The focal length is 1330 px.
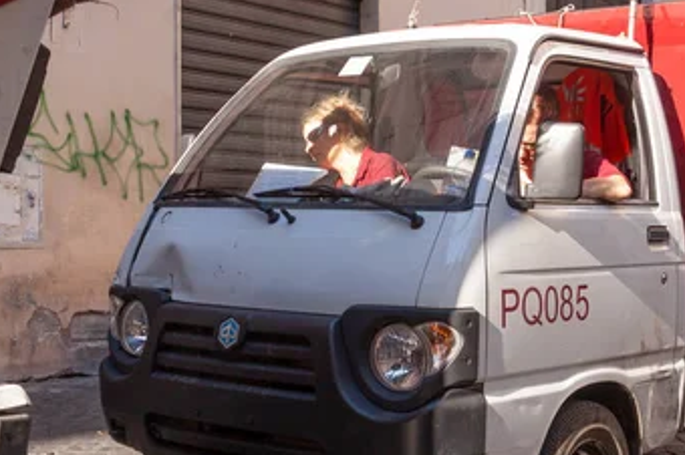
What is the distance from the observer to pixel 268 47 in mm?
11647

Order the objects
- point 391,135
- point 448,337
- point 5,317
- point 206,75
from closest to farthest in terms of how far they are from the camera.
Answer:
1. point 448,337
2. point 391,135
3. point 5,317
4. point 206,75

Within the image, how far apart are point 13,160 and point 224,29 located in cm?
811

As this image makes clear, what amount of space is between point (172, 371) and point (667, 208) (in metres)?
1.96

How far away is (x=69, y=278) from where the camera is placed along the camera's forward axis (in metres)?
9.67

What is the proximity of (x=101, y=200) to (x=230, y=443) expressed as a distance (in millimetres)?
5868

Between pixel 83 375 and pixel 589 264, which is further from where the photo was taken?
pixel 83 375

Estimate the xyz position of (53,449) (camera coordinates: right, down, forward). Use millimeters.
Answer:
(-1503, 1160, 7004)

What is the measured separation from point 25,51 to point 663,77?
295 cm

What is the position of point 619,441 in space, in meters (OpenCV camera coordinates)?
(0.97, 0.75, 4.62)

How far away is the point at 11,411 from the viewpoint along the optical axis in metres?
2.84

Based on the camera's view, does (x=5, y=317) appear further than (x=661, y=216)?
Yes

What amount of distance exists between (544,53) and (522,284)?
88 cm

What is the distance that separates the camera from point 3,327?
358 inches

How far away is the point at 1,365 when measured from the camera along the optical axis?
29.8ft

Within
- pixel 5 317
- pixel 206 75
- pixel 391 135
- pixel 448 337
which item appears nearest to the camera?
pixel 448 337

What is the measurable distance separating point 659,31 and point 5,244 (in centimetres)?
534

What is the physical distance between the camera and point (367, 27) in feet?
41.6

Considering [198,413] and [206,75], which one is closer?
[198,413]

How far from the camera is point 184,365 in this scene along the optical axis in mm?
4433

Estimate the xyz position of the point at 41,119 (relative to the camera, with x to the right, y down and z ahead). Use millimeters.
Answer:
(-2086, -746, 9386)

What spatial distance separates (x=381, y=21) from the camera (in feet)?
41.3

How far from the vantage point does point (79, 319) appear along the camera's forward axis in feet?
31.9
